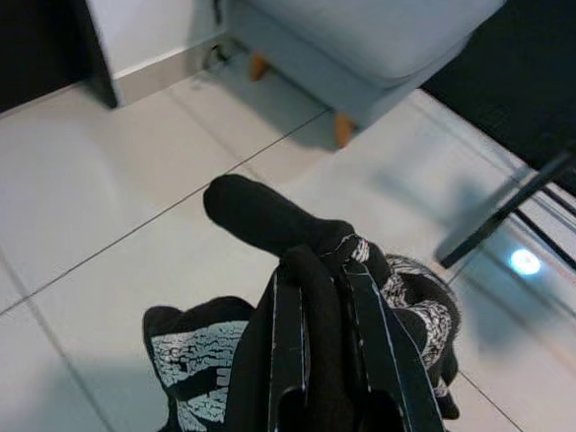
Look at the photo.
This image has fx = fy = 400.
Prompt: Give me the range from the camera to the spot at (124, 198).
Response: 889mm

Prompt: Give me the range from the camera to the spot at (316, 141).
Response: 1047mm

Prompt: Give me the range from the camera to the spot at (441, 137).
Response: 1121mm

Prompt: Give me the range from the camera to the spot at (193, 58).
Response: 1067mm

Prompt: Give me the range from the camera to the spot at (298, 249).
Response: 95mm

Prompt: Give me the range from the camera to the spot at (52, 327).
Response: 743mm

